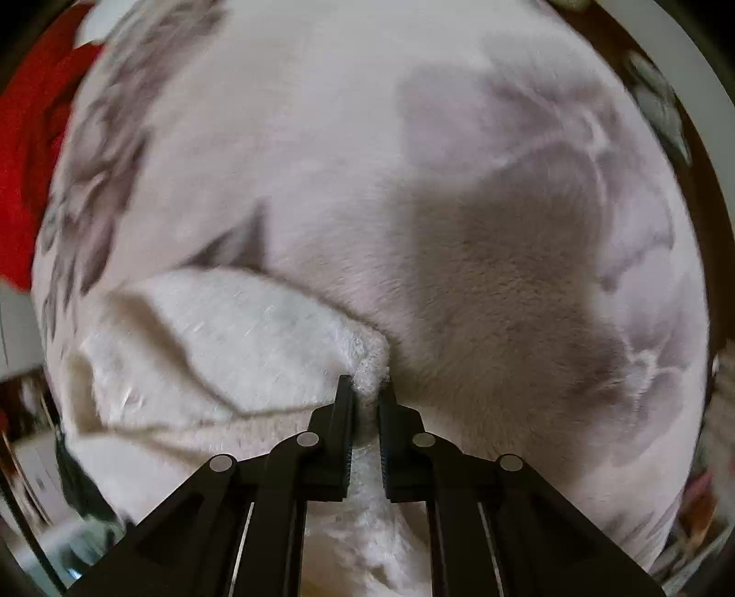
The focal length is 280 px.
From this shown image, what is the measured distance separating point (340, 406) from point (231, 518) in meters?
0.053

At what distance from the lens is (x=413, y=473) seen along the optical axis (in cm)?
7.0

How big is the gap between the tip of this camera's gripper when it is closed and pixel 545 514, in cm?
9.4

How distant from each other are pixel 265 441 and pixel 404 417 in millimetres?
72

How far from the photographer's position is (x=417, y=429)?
0.085 m

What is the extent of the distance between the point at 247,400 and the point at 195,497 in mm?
72

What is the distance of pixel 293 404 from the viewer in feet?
0.384

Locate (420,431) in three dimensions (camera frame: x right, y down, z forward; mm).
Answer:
(17, 38, 83)

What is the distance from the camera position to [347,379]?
0.348 ft

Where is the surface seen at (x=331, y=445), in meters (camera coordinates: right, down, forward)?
(-0.011, 0.041, 0.079)

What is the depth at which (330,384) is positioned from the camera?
4.38 inches

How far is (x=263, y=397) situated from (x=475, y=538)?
4.17 inches

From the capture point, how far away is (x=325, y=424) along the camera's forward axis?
8.9cm

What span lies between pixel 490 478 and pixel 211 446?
13.9cm

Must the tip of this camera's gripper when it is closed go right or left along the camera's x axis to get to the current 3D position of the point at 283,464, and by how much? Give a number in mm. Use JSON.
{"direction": "left", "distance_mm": 24}

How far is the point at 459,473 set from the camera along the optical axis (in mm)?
63

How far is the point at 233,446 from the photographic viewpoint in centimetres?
12.2

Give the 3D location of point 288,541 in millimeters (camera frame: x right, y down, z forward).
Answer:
(-17, 49, 44)

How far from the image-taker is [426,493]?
0.216ft

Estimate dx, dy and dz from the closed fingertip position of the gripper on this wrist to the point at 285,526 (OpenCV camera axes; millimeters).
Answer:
(-19, 11, -82)
